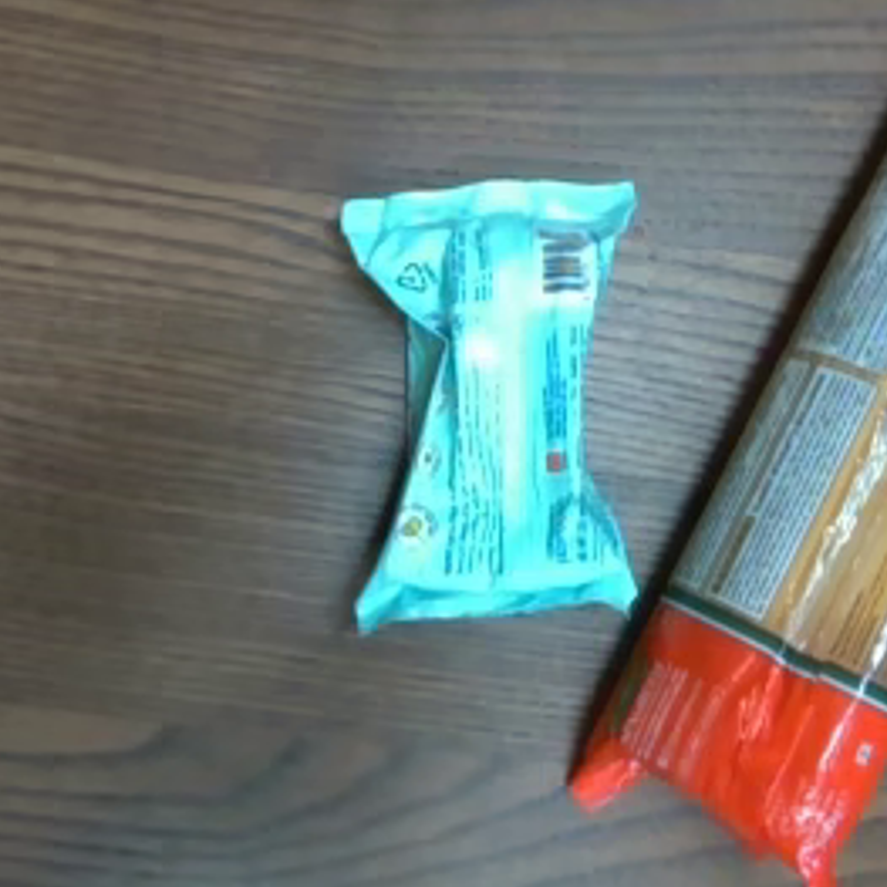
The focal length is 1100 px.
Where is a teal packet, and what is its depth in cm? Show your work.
Pixel: (480, 254)
Opposite edges: (488, 184), (503, 612)
Size in pixels = √((503 - 488)² + (612 - 184)²) = 428 px
Physical size ≈ 12.3 cm
Distance = focal length · physical size / size in pixels = 1100 · 12.3 / 428 = 31.6 cm
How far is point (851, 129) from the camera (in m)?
0.348
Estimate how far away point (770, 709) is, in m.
0.297
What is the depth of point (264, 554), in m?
0.329
